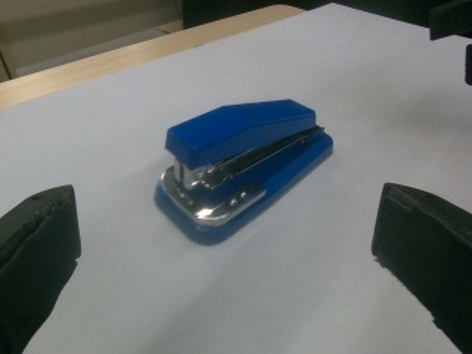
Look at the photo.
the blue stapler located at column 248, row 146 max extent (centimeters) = 11.5
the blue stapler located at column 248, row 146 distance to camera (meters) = 0.180
